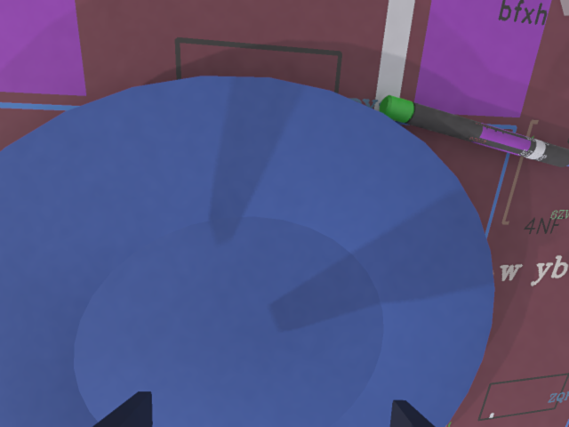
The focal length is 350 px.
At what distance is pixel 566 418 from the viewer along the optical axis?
24.4cm

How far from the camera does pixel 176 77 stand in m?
0.124

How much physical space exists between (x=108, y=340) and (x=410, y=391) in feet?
0.501

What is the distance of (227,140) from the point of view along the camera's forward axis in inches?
4.86

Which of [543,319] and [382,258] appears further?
[543,319]

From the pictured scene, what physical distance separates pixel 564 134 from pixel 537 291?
8.6 cm

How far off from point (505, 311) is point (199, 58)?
0.201 metres

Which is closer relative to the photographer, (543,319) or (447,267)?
(447,267)

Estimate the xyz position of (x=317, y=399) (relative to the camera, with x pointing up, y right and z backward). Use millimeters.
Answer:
(-98, 18, -186)

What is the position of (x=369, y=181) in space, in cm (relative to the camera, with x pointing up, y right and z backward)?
(1.3, 3.4, -14.0)

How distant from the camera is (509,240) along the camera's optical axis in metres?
0.180

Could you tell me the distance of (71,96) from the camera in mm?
120

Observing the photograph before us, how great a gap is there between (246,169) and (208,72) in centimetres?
3.7

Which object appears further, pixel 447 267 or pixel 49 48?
pixel 447 267

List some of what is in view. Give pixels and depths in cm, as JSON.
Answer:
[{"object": "pen", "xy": [472, 131], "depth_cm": 14.5}, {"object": "plate", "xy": [236, 262], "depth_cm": 14.9}]

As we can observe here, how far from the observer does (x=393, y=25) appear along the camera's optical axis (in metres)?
0.133

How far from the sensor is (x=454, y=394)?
191 millimetres

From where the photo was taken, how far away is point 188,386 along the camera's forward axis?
166 millimetres
